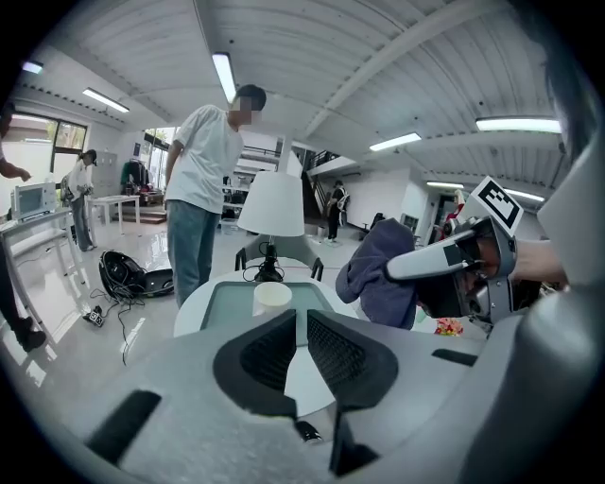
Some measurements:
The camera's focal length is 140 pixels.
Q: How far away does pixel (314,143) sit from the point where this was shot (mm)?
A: Approx. 3381 mm.
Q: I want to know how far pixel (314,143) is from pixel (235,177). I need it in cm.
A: Approx. 222.0 cm.
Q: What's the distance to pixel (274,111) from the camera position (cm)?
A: Approx. 235.4 cm.
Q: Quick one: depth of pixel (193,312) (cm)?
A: Approx. 27.7 cm.
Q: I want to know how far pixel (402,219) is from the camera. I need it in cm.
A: Approx. 391.6 cm.
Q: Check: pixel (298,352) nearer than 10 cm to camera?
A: No.
